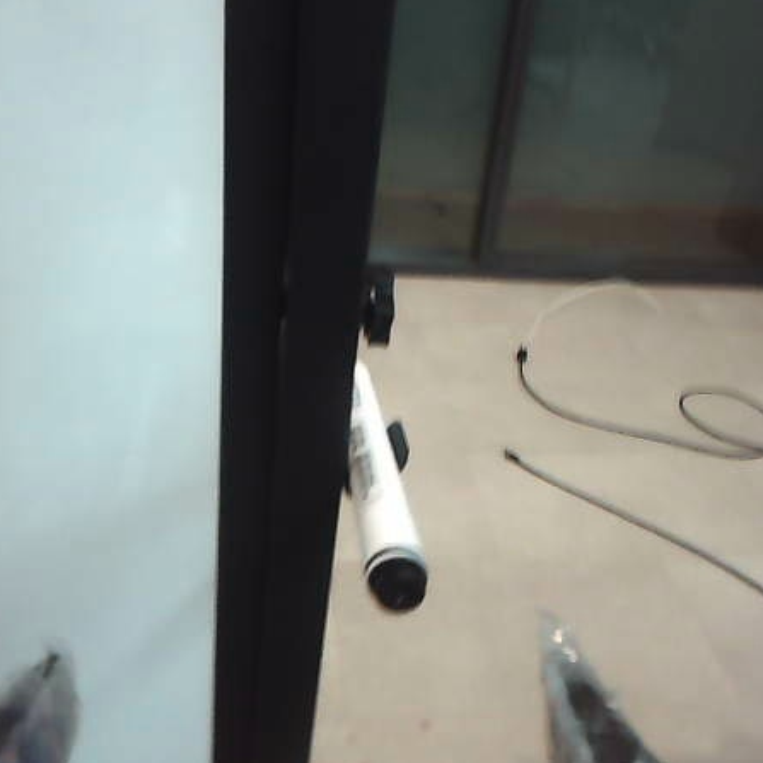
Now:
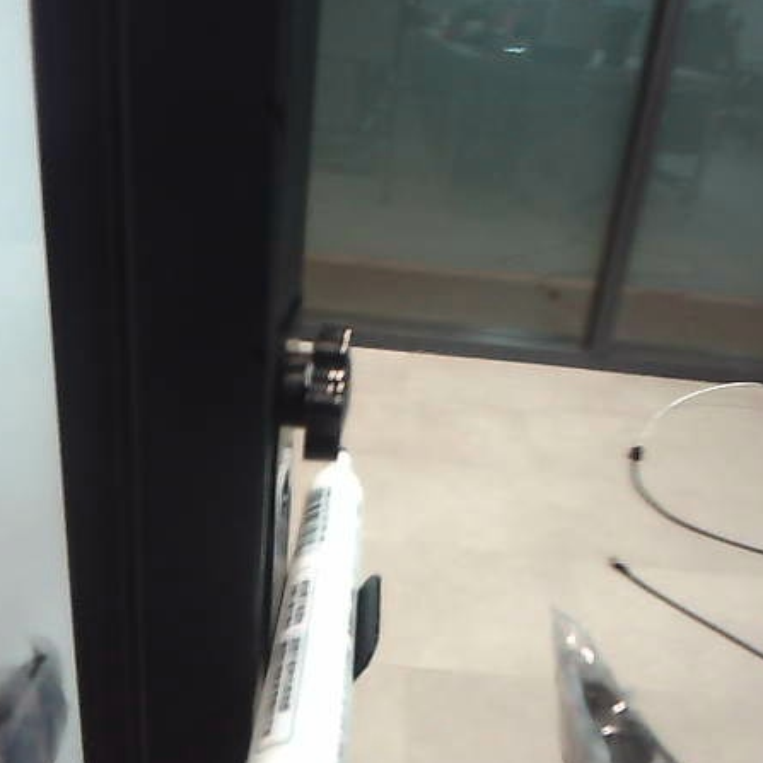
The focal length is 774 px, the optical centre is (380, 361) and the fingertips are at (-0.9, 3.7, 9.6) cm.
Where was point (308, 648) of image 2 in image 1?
[374, 457]
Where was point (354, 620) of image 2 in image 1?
[390, 445]
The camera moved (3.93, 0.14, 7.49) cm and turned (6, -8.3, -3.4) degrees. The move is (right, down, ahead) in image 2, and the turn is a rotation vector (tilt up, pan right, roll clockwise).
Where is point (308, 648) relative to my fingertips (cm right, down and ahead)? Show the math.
Match in image 1: (374, 457)
Lens distortion: small
Without the rotation = (374, 457) rotated by (-6, 8.3, 3.4) degrees = (479, 545)
Disparity in x = 479 - 308 = 171 px
Pixels from centre = 479 - 380 = 99 px
Depth = (focal length · move right - pixels from centre · move ahead) / disparity = (774 · 3.93 - 99 · 7.49) / 171 = (3041.82 - 741.51) / 171 = 2300.31 / 171 = 13.5 cm
Right of the camera = (x - centre x) · depth / focal length = (308 - 380) · 13.5 / 774 = -1.3 cm
Down from the camera = (y - centre y) · depth / focal length = (648 - 361) · 13.5 / 774 = 5.0 cm
Offset = (right, down, depth) - fingertips = (-1.3, 5.0, 13.5) - (-0.9, 3.7, 9.6) = (-0.4, 1.3, 3.9) cm
Between the fingers? no
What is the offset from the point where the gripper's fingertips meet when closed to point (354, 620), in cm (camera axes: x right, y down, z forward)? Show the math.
Match in image 1: (390, 445)
Lens distortion: small
Without the rotation = (390, 445) rotated by (-6, 8.3, 3.4) degrees = (497, 534)
Disparity in x = 497 - 354 = 143 px
Pixels from centre = 497 - 380 = 117 px
Depth = (focal length · move right - pixels from centre · move ahead) / disparity = (774 · 3.93 - 117 · 7.49) / 143 = (3041.82 - 876.33) / 143 = 2165.49 / 143 = 15.1 cm
Right of the camera = (x - centre x) · depth / focal length = (354 - 380) · 15.1 / 774 = -0.5 cm
Down from the camera = (y - centre y) · depth / focal length = (620 - 361) · 15.1 / 774 = 5.1 cm
Offset = (right, down, depth) - fingertips = (-0.5, 5.1, 15.1) - (-0.9, 3.7, 9.6) = (0.4, 1.4, 5.5) cm
Between the fingers? no
